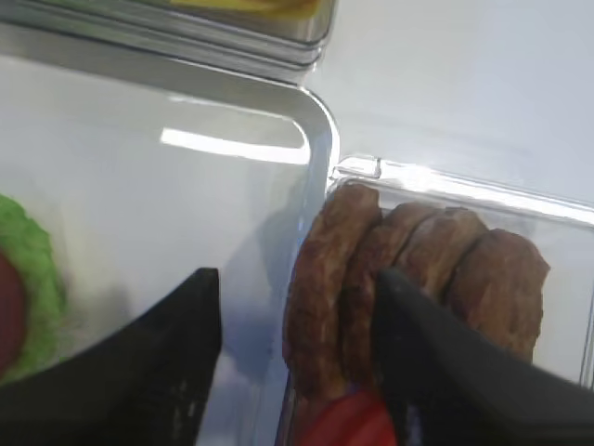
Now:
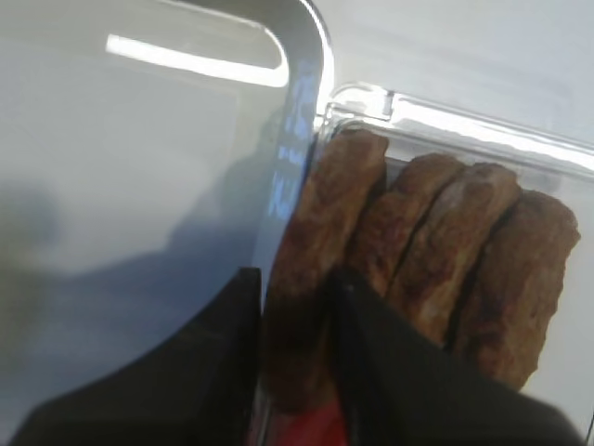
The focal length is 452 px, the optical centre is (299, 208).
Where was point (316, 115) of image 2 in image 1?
[327, 177]
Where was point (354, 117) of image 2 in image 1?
[352, 176]
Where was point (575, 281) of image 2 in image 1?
[558, 310]
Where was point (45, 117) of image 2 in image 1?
[141, 186]
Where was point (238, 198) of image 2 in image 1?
[273, 241]
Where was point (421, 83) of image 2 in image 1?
[410, 153]
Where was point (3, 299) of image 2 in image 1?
[103, 317]
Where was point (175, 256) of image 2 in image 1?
[227, 285]
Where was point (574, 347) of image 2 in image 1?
[565, 370]
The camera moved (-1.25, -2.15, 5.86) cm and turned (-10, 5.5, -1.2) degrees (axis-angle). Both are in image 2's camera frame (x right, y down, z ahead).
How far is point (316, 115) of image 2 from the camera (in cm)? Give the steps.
Same point in image 1: (327, 177)
Lens distortion: small
Without the rotation = (327, 177) rotated by (10, -5.5, 1.2) degrees = (285, 96)
Disparity in x = 285 - 316 = -31 px
Pixels from centre = 285 - 299 = -14 px
Depth = (focal length × move right - pixels from centre × move ahead) / disparity = (452 × (-1.25) - (-14) × 5.86) / (-31) = (-565 - (-82.04)) / (-31) = -482.96 / (-31) = 15.6 cm
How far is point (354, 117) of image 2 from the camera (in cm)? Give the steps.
Same point in image 1: (352, 176)
Lens distortion: small
Without the rotation = (352, 176) rotated by (10, -5.5, 1.2) degrees = (311, 96)
Disparity in x = 311 - 354 = -43 px
Pixels from centre = 311 - 299 = 12 px
Depth = (focal length × move right - pixels from centre × move ahead) / disparity = (452 × (-1.25) - 12 × 5.86) / (-43) = (-565 - 70.32) / (-43) = -635.32 / (-43) = 14.8 cm
